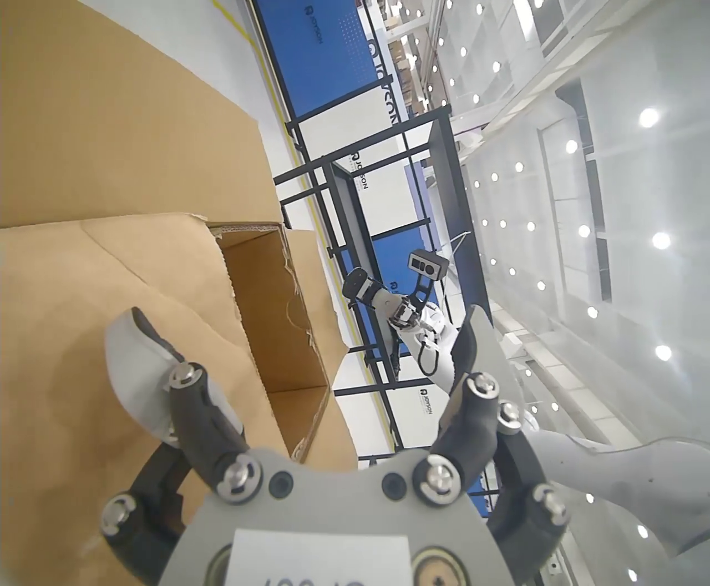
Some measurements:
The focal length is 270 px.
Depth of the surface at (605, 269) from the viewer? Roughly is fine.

4.1 m

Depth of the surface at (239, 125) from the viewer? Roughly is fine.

0.3 m

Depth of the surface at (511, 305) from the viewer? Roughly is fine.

5.4 m

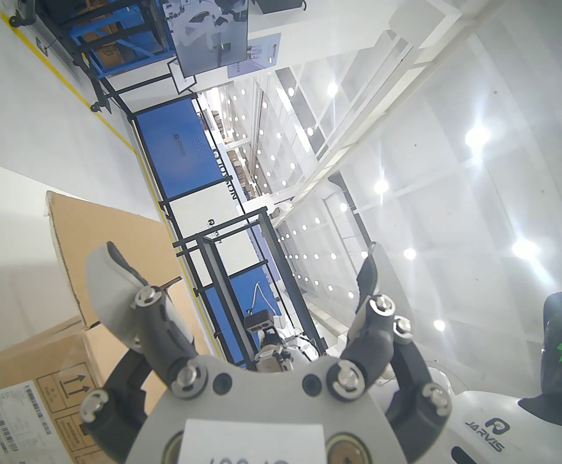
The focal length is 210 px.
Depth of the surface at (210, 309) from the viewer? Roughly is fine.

3.1 m

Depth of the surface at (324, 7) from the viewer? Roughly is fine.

2.9 m

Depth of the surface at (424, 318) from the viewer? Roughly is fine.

5.0 m

